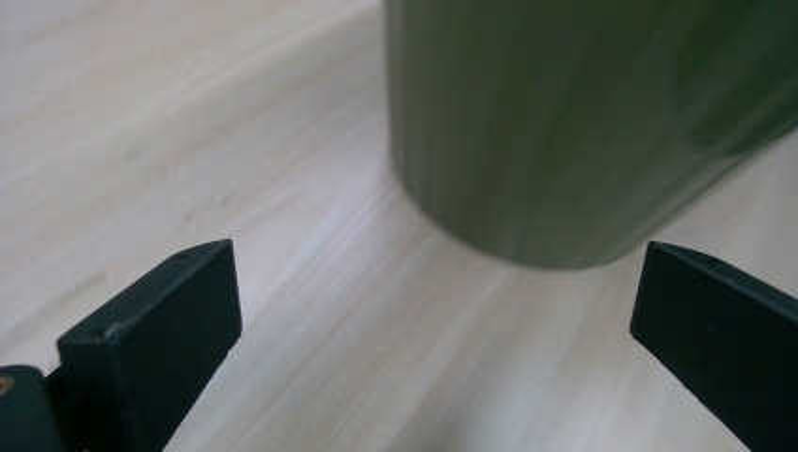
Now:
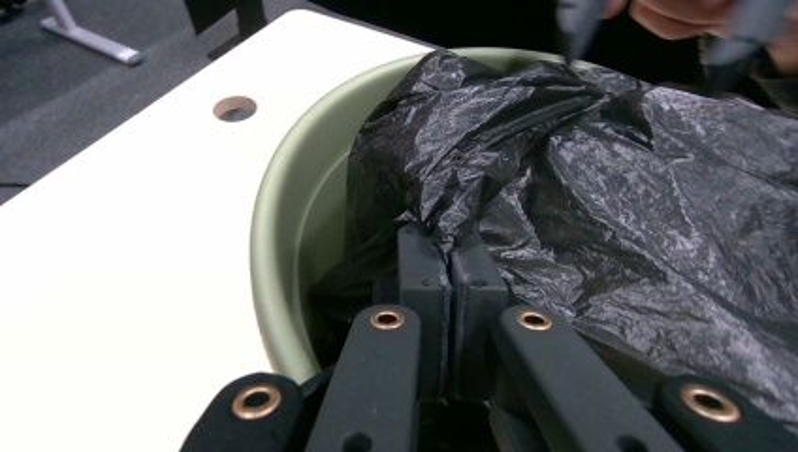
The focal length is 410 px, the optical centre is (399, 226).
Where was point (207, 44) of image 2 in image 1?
out of view
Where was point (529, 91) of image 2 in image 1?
out of view
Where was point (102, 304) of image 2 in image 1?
[150, 26]
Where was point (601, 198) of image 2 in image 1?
out of view
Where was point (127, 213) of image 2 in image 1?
out of view
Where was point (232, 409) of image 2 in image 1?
on the gripper
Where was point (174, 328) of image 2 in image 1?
[216, 55]
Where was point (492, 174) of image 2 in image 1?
out of view
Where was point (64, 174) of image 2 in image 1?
out of view
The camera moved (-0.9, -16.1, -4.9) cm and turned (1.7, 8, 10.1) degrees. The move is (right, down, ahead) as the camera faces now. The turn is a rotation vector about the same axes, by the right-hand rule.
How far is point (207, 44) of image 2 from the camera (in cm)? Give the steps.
In image 1: out of view, so can't triangulate
Depth ~ 170.7 cm
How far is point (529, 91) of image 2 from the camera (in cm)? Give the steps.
In image 1: out of view, so can't triangulate
Depth ~ 15.0 cm
